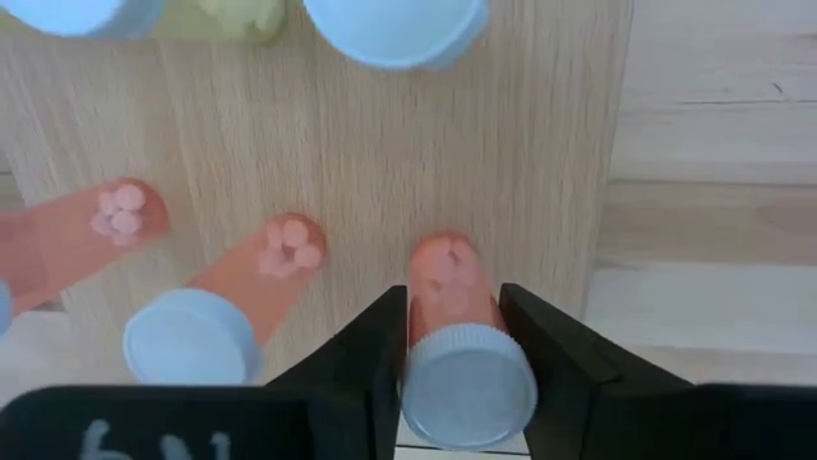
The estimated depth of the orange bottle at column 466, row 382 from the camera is 7 centimeters.
